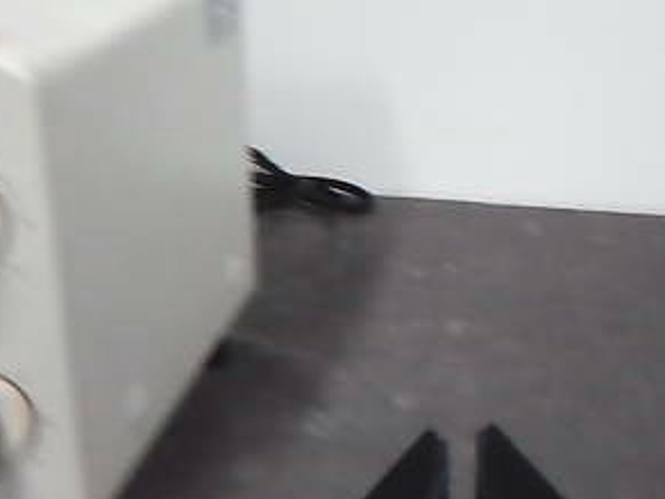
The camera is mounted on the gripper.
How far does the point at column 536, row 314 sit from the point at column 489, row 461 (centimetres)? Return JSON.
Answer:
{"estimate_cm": 48.6}
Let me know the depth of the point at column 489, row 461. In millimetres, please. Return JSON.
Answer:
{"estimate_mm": 111}
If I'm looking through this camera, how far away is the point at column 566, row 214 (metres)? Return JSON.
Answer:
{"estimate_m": 0.723}
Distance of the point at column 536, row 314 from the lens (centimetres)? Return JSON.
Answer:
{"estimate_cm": 58.7}
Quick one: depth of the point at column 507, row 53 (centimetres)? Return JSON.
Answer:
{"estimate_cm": 69.0}
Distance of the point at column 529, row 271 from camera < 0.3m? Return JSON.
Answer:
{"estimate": false}
